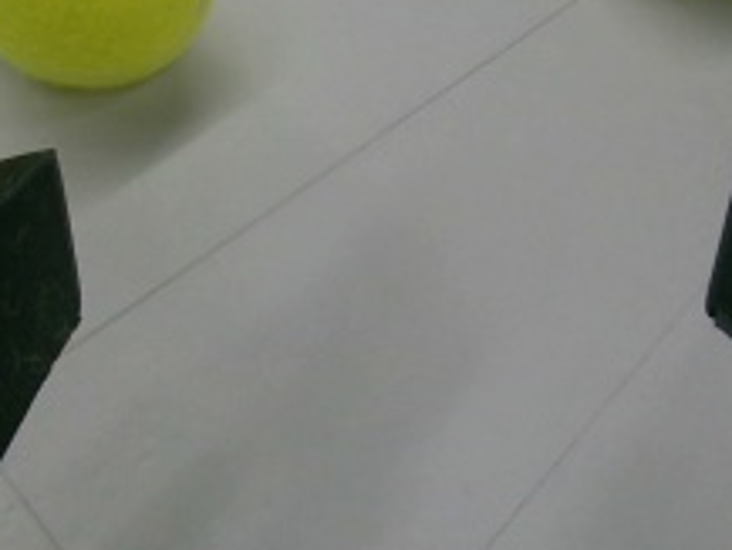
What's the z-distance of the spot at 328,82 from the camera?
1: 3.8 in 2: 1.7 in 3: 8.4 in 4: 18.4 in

3

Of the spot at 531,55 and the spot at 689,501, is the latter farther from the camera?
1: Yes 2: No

2

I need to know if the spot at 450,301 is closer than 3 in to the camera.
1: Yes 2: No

2

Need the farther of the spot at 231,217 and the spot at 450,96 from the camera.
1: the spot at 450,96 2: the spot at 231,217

1

